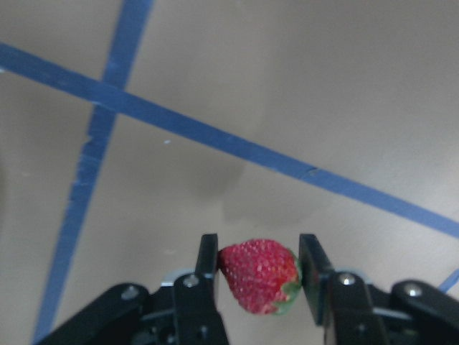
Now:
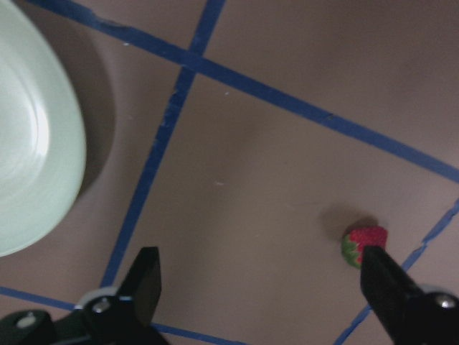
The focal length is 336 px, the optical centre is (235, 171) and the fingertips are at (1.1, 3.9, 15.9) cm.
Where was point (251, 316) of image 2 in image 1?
out of view
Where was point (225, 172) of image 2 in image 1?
[173, 240]
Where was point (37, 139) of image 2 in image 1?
out of view
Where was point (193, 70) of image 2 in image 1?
[112, 109]
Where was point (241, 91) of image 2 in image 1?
[187, 139]
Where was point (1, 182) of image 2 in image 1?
out of view
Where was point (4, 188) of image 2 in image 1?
out of view
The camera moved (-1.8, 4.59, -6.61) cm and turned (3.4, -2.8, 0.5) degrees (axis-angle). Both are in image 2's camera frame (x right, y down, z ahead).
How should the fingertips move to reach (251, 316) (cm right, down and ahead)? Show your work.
In image 1: out of view, so can't triangulate
Depth ≈ 31.4 cm
Right of the camera = (x - centre x) * depth / focal length = (251 - 235) * 31.4 / 336 = 1.5 cm
Down from the camera = (y - centre y) * depth / focal length = (316 - 171) * 31.4 / 336 = 13.6 cm
From the fingertips = (right, down, depth) - fingertips = (1.5, 13.6, 31.4) - (1.1, 3.9, 15.9) = (0.4, 9.7, 15.5) cm
Would the fingertips close on that exact spot? no
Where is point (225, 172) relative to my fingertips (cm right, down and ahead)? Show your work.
In image 1: (173, 240)
Lens distortion: small
Corrected for the turn = (173, 240) rotated by (-3.4, 2.8, -0.5) degrees = (190, 261)
Parallax in y = 261 - 172 = 89 px
Pixels from centre = 261 - 171 = 90 px
Depth = (focal length * move down - pixels from centre * move ahead) / parallax = (336 * 4.59 - 90 * (-6.61)) / 89 = (1542.24 - (-594.9)) / 89 = 2137.14 / 89 = 24.0 cm
Right of the camera = (x - centre x) * depth / focal length = (225 - 235) * 24.0 / 336 = -0.7 cm
Down from the camera = (y - centre y) * depth / focal length = (172 - 171) * 24.0 / 336 = 0.1 cm
From the fingertips = (right, down, depth) - fingertips = (-0.7, 0.1, 24.0) - (1.1, 3.9, 15.9) = (-1.8, -3.8, 8.1) cm
Would the fingertips close on that exact spot? no
